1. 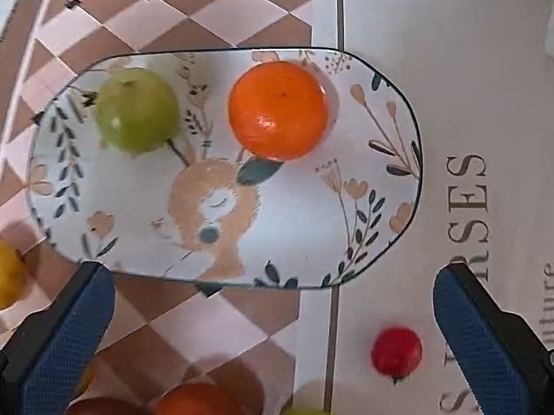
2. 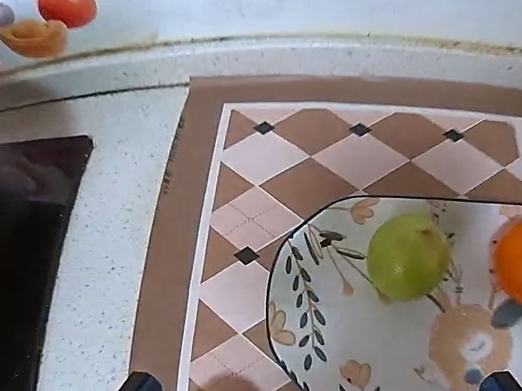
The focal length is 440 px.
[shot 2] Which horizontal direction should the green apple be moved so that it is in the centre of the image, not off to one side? Left.
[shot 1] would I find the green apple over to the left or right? Left.
